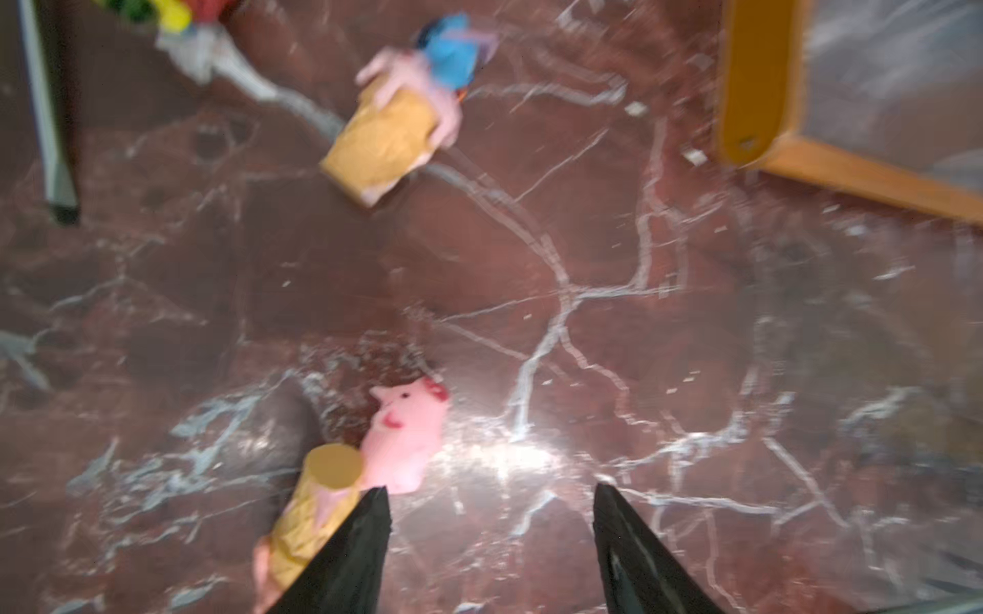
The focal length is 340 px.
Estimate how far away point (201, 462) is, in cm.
13.7
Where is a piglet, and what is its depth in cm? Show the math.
Pixel: (401, 444)
Opposite edges: (370, 429), (441, 441)
Size in pixels = √((441 - 370)² + (441 - 429)²) = 72 px
Actual size ≈ 2.9 cm
Distance from the camera = focal length · actual size / size in pixels = 340 · 2.9 / 72 = 13.7 cm
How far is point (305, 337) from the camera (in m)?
0.15
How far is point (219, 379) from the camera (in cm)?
13.7
